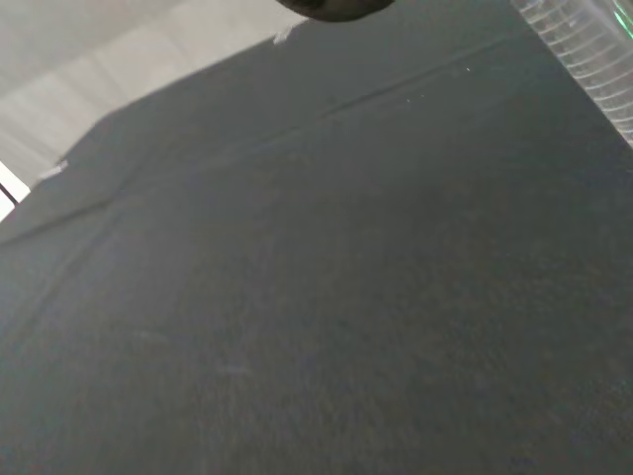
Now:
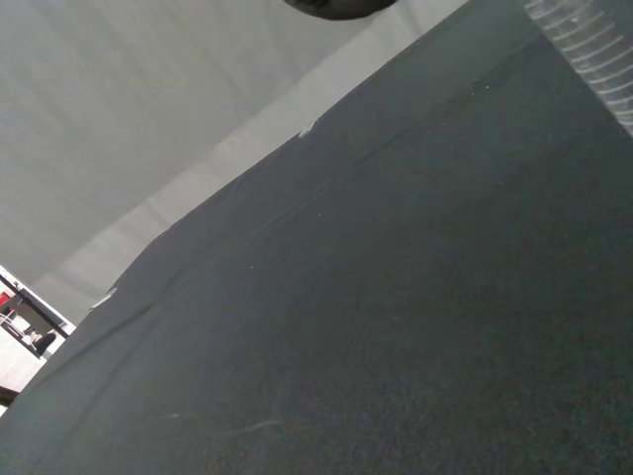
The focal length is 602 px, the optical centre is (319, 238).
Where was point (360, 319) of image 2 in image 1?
[327, 291]
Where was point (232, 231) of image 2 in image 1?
[199, 139]
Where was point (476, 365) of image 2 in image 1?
[424, 371]
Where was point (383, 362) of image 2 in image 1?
[345, 343]
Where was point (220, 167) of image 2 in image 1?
[176, 32]
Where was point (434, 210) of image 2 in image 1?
[406, 196]
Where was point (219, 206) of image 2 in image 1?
[182, 100]
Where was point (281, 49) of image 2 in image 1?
out of view
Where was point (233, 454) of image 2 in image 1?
[204, 392]
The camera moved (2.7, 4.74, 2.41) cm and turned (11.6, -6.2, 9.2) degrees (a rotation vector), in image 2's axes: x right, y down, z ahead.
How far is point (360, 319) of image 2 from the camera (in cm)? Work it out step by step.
In image 1: (327, 291)
Lens distortion: small
Without the rotation = (327, 291) rotated by (-11.6, 6.2, -9.2) degrees = (413, 411)
Parallax in y = 411 - 319 = 92 px
Pixels from centre = 411 - 238 = 173 px
Depth = (focal length * move down - pixels from centre * move ahead) / parallax = (602 * 4.74 - 173 * 2.41) / 92 = (2853.48 - 416.93) / 92 = 2436.55 / 92 = 26.5 cm
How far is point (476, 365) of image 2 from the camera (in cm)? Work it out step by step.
In image 1: (424, 371)
Lens distortion: small
Without the rotation = (424, 371) rotated by (-11.6, 6.2, -9.2) degrees = (535, 486)
Parallax in y = 486 - 365 = 121 px
Pixels from centre = 486 - 238 = 248 px
Depth = (focal length * move down - pixels from centre * move ahead) / parallax = (602 * 4.74 - 248 * 2.41) / 121 = (2853.48 - 597.68) / 121 = 2255.8 / 121 = 18.6 cm
